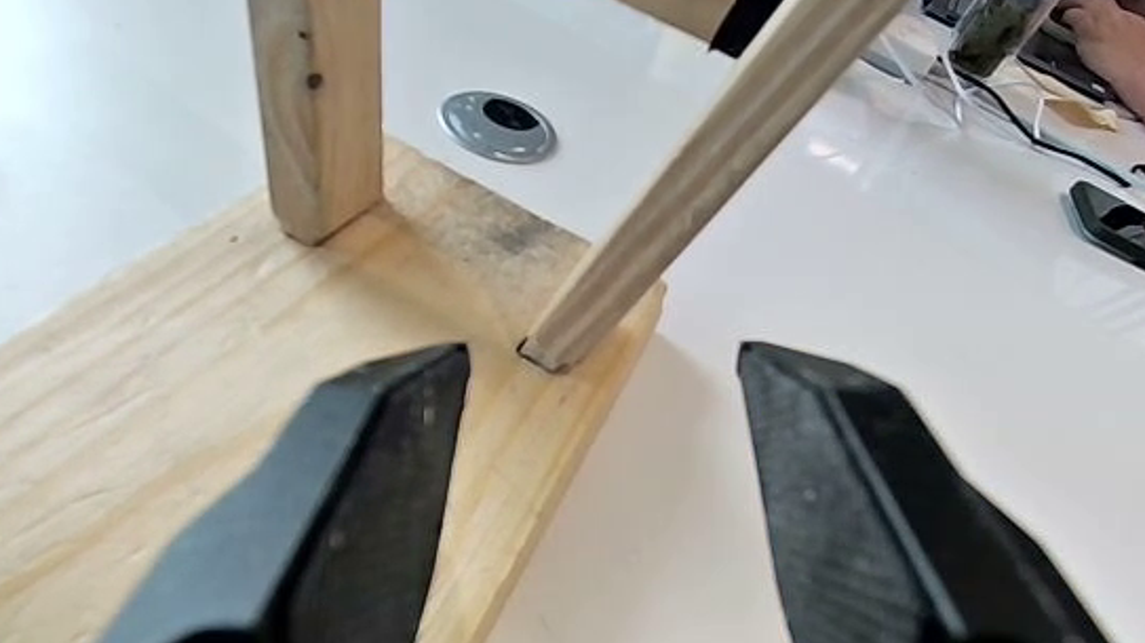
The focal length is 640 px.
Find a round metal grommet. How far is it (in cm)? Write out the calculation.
Location: (494, 125)
Endpoints: (440, 108), (554, 146)
Size in the image = √((554 − 440)² + (146 − 108)²) = 120 px
Physical size ≈ 5.9 cm
Depth = focal length × physical size ÷ size in the image = 640 × 5.9 ÷ 120 = 31.5 cm
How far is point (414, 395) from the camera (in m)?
0.08
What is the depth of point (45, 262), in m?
0.20
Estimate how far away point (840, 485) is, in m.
0.07
